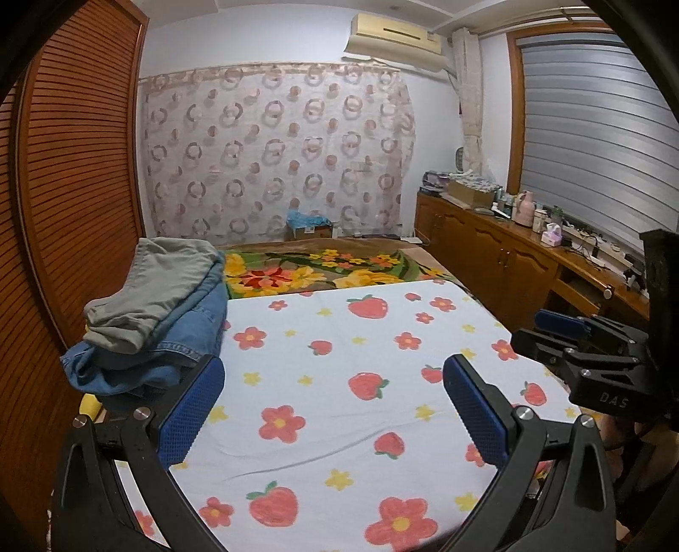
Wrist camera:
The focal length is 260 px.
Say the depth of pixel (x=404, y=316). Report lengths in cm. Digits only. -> 48.6
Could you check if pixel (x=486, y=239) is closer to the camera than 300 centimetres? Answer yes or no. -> Yes.
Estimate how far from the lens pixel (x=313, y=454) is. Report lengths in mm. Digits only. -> 246
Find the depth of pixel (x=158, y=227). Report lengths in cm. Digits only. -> 187.7
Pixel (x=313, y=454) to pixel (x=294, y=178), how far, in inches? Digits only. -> 81.6
